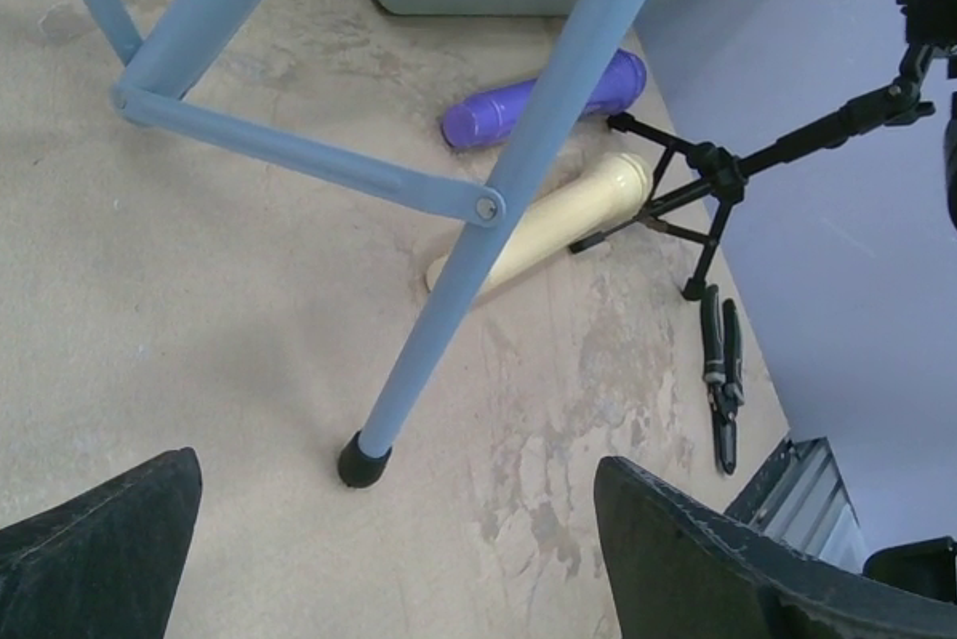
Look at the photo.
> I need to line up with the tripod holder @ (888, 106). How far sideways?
Should be 11.3in to the right.
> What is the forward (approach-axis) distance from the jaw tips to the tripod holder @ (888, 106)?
12.1in more.
